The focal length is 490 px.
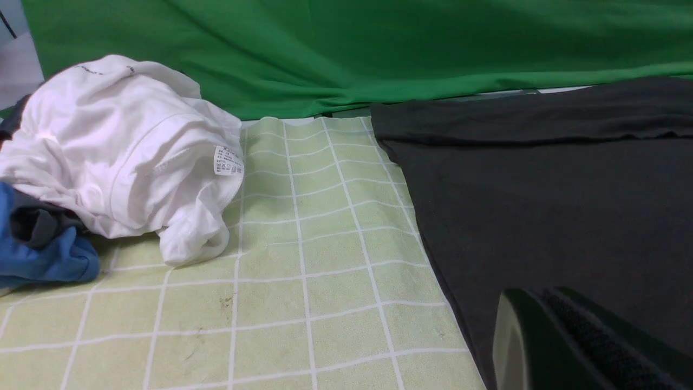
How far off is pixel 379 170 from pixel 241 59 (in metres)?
0.25

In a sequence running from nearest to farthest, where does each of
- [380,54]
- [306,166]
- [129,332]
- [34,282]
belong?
[129,332], [34,282], [306,166], [380,54]

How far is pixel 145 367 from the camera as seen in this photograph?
29.5 cm

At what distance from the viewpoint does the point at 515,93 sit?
2.127 ft

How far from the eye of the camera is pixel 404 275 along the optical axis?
1.176 feet

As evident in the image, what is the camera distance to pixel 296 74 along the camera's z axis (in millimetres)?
620

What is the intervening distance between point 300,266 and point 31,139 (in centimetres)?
23.2

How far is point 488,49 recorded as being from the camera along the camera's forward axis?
2.106 ft

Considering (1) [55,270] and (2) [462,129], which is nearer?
(1) [55,270]

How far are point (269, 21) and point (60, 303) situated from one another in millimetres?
393

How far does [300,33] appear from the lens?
603 mm

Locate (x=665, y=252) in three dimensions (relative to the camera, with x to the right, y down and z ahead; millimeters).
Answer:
(240, 39, 373)

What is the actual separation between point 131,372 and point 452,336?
196mm

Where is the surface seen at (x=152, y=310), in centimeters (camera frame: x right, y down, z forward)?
(-13.4, 7.4, 33.4)

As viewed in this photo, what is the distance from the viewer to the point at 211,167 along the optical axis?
391 mm

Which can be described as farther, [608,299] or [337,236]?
[337,236]

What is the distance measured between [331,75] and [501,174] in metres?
0.26

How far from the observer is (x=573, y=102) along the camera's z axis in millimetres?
597

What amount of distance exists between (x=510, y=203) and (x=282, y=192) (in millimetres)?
206

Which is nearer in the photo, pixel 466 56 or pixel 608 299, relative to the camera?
pixel 608 299

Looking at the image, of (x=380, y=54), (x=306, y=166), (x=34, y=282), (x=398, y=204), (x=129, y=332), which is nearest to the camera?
(x=129, y=332)

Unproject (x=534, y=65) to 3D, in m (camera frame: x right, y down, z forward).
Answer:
(0.249, -0.182, 0.661)

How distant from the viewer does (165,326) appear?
0.32 meters
